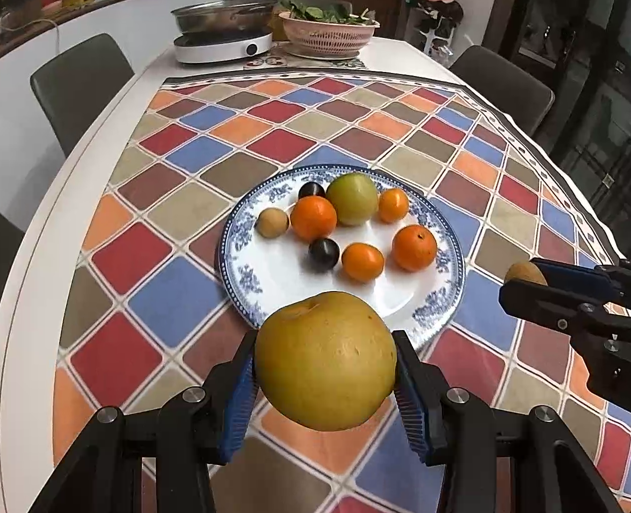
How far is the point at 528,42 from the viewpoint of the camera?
4.983 feet

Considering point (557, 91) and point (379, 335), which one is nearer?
point (379, 335)

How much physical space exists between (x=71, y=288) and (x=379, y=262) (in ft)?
0.94

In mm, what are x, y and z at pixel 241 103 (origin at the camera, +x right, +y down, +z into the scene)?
(-122, -249, 449)

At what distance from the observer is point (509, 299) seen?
125 mm

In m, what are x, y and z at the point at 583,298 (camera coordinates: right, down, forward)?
(0.114, 0.018, 0.093)

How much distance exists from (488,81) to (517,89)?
9.5 cm

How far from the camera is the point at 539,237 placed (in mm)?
314

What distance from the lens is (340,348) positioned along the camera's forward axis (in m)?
0.09

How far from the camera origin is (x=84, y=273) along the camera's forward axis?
9.32 inches

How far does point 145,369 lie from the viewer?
19.4 cm

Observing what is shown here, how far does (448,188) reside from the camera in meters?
0.35

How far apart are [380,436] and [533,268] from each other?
144 mm

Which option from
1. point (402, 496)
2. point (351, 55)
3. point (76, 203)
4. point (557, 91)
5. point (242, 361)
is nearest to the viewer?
point (242, 361)

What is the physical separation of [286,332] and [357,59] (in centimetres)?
78.6

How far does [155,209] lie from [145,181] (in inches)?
2.29

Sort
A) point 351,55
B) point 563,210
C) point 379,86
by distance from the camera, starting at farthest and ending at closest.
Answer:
point 351,55
point 379,86
point 563,210

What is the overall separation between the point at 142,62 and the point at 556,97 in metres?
2.30

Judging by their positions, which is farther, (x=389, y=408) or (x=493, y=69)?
(x=493, y=69)

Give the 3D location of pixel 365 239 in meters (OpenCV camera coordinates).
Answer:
(0.046, -0.016, 0.282)

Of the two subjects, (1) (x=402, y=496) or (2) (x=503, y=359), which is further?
(2) (x=503, y=359)

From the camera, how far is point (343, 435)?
7.07 inches

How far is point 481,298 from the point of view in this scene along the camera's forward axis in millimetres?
254
